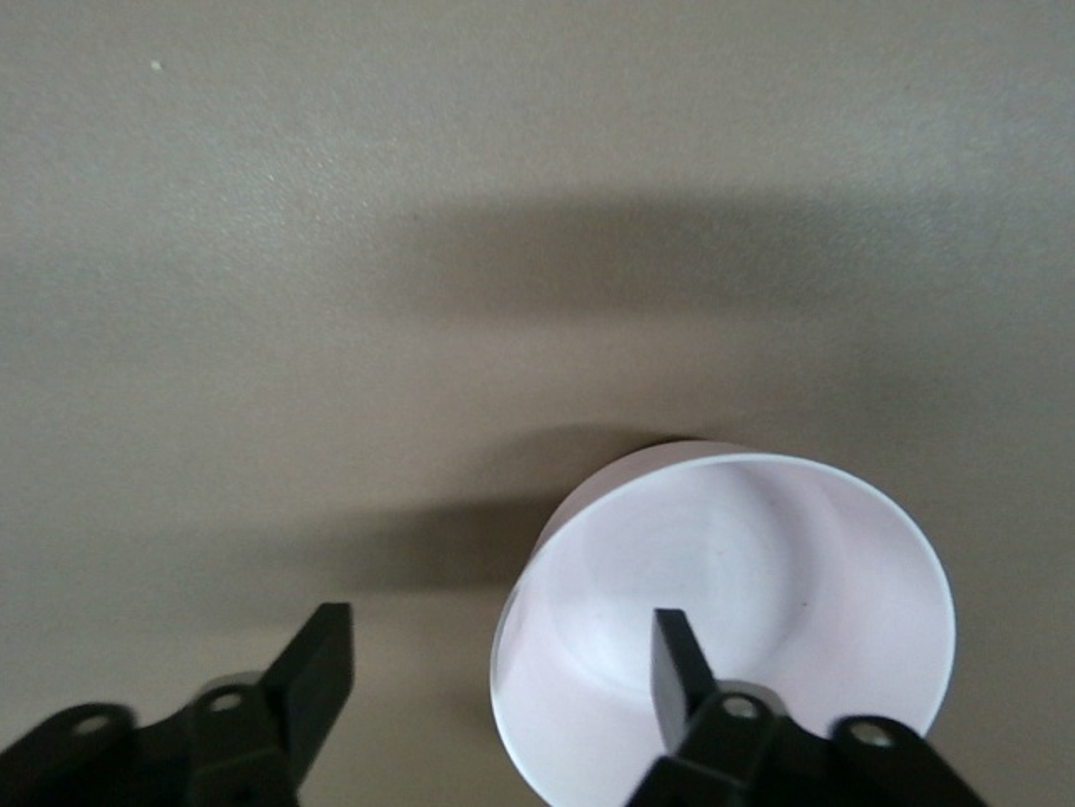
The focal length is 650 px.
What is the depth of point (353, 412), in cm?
18.0
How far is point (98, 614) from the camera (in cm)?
19.1
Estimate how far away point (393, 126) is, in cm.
16.3
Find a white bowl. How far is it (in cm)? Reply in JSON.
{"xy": [808, 584], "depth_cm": 19.2}
